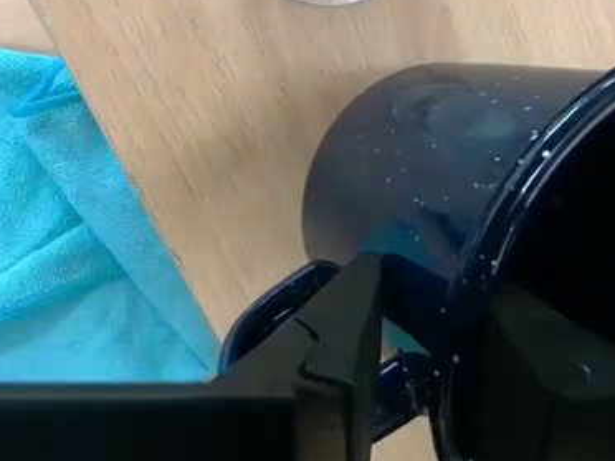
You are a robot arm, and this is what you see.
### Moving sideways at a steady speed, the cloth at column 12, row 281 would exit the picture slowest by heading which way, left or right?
right

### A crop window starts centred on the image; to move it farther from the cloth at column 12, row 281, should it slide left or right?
right

